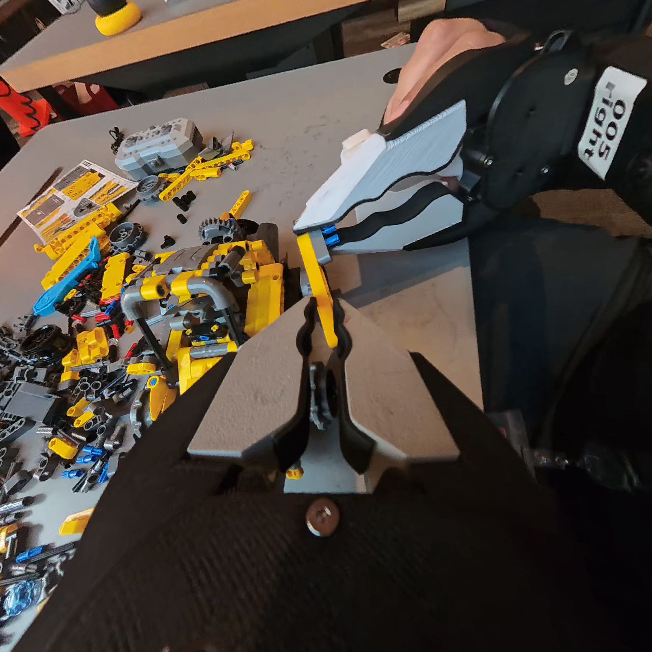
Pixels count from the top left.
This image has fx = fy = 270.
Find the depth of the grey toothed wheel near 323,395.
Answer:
6 in
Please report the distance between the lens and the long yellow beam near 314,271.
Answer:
6 in
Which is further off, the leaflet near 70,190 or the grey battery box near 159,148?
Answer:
The leaflet
